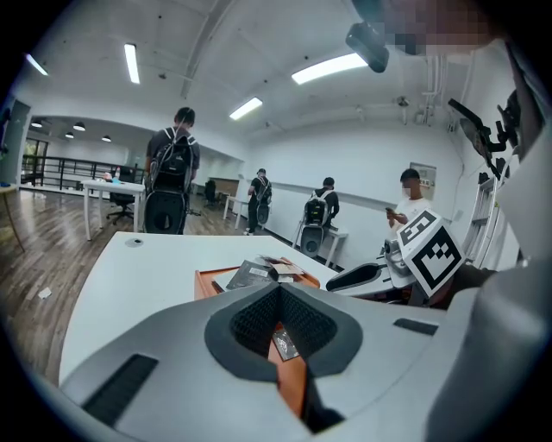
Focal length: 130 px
direct distance pixel (237, 166)–pixel (306, 238) (meters): 4.4
pixel (306, 238) depth estimate (meters): 1.8
viewer distance to pixel (349, 134) (meters): 2.2
lens-to-pixel (315, 103) distance (meters): 2.2
